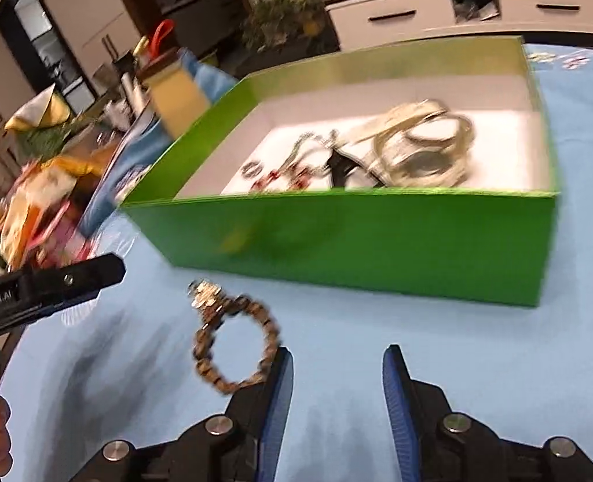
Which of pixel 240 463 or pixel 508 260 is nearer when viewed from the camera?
pixel 240 463

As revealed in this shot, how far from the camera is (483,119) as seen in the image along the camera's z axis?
0.872ft

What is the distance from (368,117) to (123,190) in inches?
11.51

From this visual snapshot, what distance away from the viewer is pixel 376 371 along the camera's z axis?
163 mm

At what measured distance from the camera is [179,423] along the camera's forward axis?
18.5 centimetres

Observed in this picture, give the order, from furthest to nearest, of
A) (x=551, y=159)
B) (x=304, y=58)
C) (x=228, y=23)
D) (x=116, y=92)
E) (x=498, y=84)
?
(x=228, y=23) > (x=304, y=58) > (x=116, y=92) > (x=498, y=84) > (x=551, y=159)

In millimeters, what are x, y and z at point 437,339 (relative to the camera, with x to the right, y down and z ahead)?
(69, 48, 160)

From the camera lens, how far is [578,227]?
16.3 centimetres

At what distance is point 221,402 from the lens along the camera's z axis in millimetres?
184

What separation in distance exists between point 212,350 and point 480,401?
0.157 metres

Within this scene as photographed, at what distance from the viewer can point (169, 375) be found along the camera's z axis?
214 millimetres

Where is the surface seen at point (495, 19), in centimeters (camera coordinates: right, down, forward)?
(91.9, -111.3, 129.4)

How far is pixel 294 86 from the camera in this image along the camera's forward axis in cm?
34.2

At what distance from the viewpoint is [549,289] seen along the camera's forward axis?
14.9 cm

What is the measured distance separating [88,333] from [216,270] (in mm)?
154

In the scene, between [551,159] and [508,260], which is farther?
[508,260]

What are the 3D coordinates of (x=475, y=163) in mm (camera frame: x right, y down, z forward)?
(128, -59, 233)

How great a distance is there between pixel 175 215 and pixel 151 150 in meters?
0.298

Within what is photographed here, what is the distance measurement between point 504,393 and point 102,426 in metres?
0.256

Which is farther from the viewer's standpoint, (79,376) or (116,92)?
(116,92)

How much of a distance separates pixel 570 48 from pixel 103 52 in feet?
10.109

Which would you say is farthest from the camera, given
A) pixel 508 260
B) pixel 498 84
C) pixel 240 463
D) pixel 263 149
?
pixel 263 149

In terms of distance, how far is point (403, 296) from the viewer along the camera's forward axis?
0.185 meters
